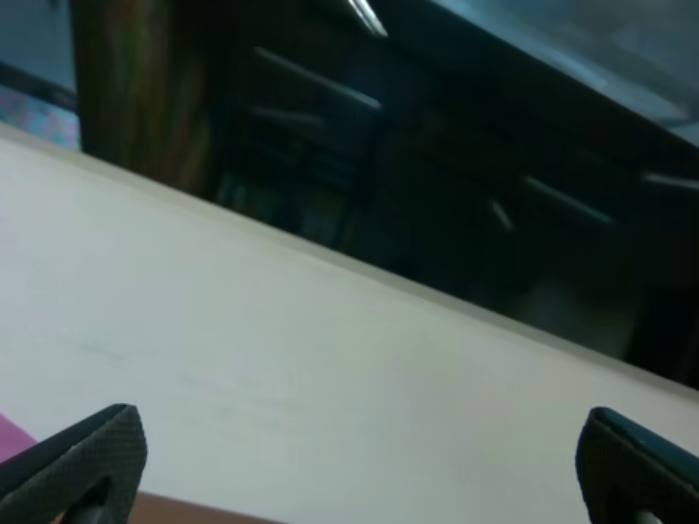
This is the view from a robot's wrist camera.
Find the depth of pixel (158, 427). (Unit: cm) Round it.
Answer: ~64 cm.
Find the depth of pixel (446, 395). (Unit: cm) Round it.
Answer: ~74 cm.
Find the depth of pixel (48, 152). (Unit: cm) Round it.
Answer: ~63 cm.
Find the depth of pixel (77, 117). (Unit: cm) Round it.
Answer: ~76 cm.
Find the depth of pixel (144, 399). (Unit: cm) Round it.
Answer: ~64 cm.
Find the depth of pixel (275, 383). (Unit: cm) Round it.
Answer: ~68 cm.
